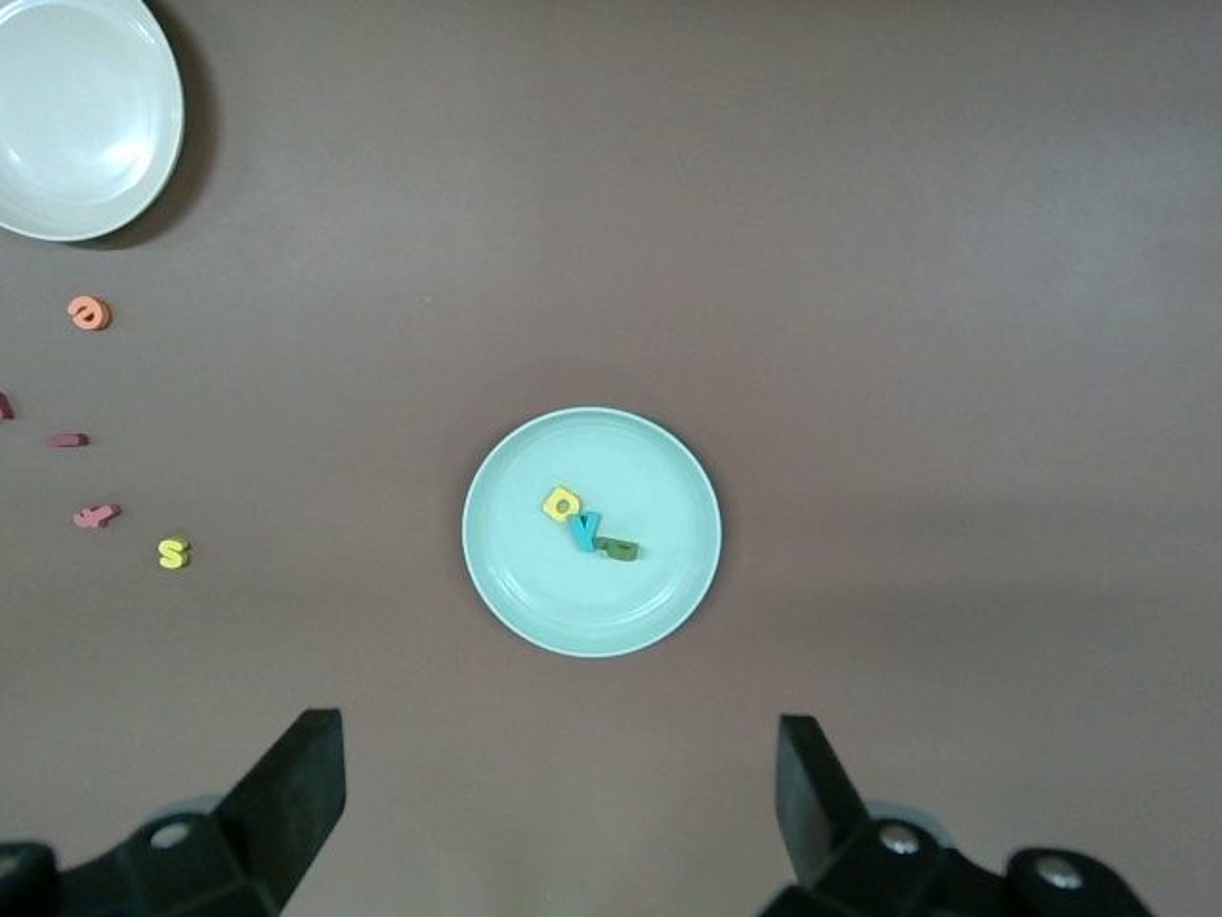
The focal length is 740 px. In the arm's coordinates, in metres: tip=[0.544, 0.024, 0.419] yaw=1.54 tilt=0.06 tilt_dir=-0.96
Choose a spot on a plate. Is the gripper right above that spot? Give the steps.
Plate: at (579, 602)
Where the gripper would land: (622, 457)
Gap right in the picture ~ -0.036 m
Gap up in the picture ~ -0.120 m
Picture right, in the arm's axes = (cos(yaw), sin(yaw)) = (cos(1.54), sin(1.54)) = (0.031, 1.000)
Picture up, in the arm's axes = (-sin(yaw), cos(yaw)) = (-1.000, 0.031)
Move = gap right * picture right + gap up * picture up = -0.036 * (0.031, 1.000) + (-0.120) * (-1.000, 0.031) = (0.119, -0.040) m
Target = tip + move = (0.544, 0.024) + (0.119, -0.040) = (0.663, -0.016) m
Distance to move = sqrt(0.119**2 + (-0.040)**2) = 0.126 m
Lined up (within 0.02 m)? 0.126 >= 0.02, so no
